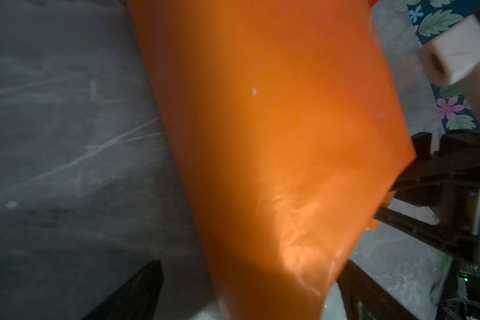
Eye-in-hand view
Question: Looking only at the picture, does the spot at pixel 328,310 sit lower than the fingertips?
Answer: yes

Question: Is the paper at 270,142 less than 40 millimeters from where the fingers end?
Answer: no

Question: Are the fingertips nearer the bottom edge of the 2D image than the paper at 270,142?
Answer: yes

